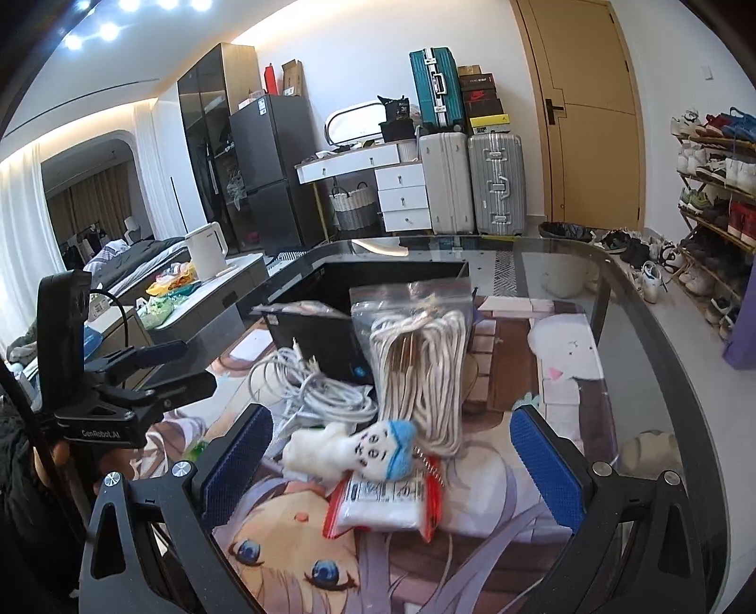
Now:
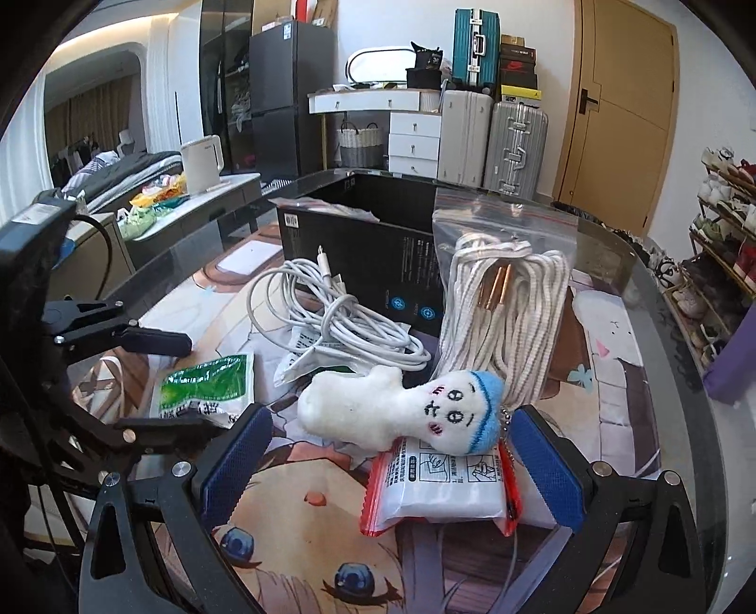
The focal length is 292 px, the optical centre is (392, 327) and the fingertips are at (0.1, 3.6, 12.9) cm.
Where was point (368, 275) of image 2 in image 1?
[332, 354]
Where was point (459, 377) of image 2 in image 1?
[380, 425]
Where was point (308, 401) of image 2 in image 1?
[288, 451]
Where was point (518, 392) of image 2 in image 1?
[439, 430]
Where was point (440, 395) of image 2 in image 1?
[364, 439]
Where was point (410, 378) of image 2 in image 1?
[360, 427]
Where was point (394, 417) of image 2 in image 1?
[337, 457]
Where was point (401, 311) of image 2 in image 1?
[363, 377]
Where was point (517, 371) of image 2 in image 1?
[434, 414]
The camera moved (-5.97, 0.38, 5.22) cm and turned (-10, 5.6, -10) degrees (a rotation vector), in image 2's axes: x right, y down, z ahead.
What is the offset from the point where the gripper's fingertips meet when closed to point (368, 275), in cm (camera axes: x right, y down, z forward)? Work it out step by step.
Match in image 1: (332, 354)
Lens distortion: small
Without the rotation = (332, 354) rotated by (10, -5.6, 10) degrees = (302, 289)
Shift in x = 302 - 368 = -66 px
Pixels from centre = 302 - 392 = -90 px
Depth = (focal length * move right - pixels from centre * move ahead) / shift = (292 * (-5.97) - (-90) * 5.22) / (-66) = (-1743.24 - (-469.8)) / (-66) = -1273.44 / (-66) = 19.3 cm
Right of the camera = (x - centre x) * depth / focal length = (368 - 392) * 19.3 / 292 = -1.6 cm
Down from the camera = (y - centre y) * depth / focal length = (275 - 327) * 19.3 / 292 = -3.4 cm
From the fingertips = (right, down, depth) - fingertips = (-1.6, -3.4, 19.3) - (0.1, 3.6, 12.9) = (-1.7, -7.0, 6.4) cm
Would closing now pinch that exact spot? no
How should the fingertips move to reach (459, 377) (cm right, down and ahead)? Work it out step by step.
Match in image 1: (380, 425)
Lens distortion: small
Without the rotation = (380, 425) rotated by (10, -5.6, 10) degrees = (340, 366)
Shift in x = 340 - 459 = -119 px
Pixels from centre = 340 - 392 = -52 px
Depth = (focal length * move right - pixels from centre * move ahead) / shift = (292 * (-5.97) - (-52) * 5.22) / (-119) = (-1743.24 - (-271.44)) / (-119) = -1471.8 / (-119) = 12.4 cm
Right of the camera ~ 3.0 cm
Down from the camera ~ 2.2 cm
From the fingertips = (right, down, depth) - fingertips = (3.0, 2.2, 12.4) - (0.1, 3.6, 12.9) = (2.9, -1.4, -0.5) cm
Would closing now pinch that exact spot? maybe
